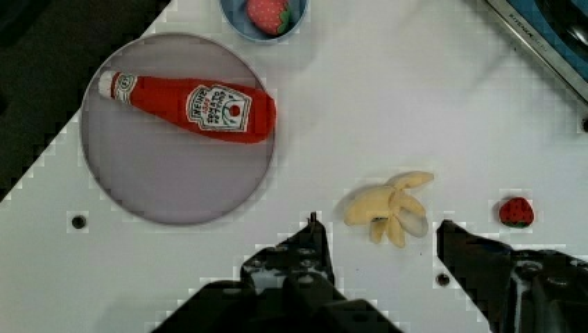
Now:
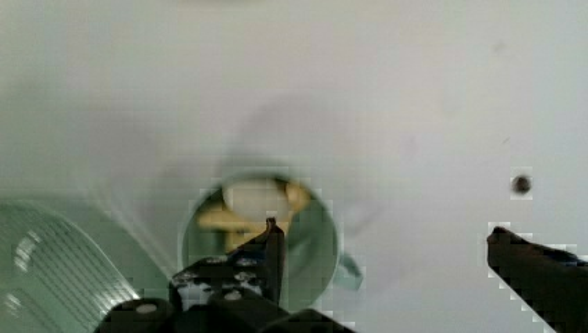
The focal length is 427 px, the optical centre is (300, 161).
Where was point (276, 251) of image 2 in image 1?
on the gripper
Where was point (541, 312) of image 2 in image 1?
on the gripper
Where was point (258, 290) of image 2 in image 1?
on the gripper
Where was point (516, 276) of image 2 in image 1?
on the gripper
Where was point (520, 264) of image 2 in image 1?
on the gripper
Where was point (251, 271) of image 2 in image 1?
on the gripper
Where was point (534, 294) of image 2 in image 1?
on the gripper
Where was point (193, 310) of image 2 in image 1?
on the gripper
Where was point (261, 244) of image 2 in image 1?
on the gripper
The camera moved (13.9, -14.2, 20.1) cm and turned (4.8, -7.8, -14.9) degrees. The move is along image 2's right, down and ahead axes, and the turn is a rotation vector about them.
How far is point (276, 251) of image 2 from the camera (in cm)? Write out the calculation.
In image 1: it moves with the camera, so can't triangulate
Estimated depth ≈ 13.4 cm
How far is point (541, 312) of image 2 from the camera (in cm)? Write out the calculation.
In image 1: it moves with the camera, so can't triangulate
Estimated depth ≈ 13.5 cm
